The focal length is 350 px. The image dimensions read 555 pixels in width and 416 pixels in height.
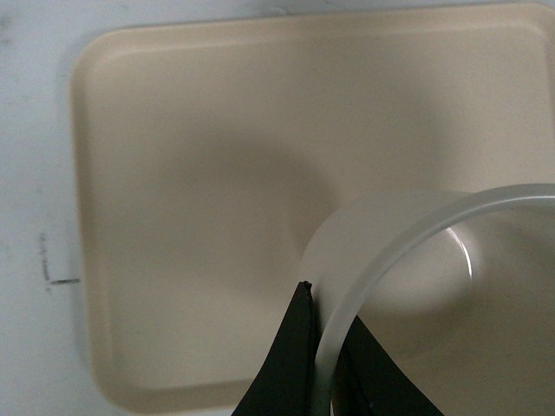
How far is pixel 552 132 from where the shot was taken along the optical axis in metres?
0.21

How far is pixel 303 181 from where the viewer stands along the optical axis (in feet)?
0.66

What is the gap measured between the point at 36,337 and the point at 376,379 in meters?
0.20

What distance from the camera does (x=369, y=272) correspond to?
0.224ft

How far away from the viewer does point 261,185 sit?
0.20 metres

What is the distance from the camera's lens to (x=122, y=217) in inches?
7.72

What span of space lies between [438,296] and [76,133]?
0.684 ft

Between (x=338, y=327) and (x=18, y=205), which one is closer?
(x=338, y=327)

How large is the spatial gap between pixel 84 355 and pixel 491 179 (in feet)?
0.84

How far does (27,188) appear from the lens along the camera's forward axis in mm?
195

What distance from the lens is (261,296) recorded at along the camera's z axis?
197 mm

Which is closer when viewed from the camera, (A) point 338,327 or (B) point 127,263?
(A) point 338,327

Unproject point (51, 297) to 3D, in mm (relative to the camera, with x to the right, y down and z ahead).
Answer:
(-126, 47, 192)

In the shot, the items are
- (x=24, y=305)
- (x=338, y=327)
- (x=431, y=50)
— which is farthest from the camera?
(x=431, y=50)

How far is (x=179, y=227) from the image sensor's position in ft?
0.65

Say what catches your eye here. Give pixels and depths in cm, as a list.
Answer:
- plate (192, 173): 20.0 cm

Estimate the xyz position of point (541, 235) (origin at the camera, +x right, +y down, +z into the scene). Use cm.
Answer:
(9.1, 0.8, 11.8)

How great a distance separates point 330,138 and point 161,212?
0.11 meters
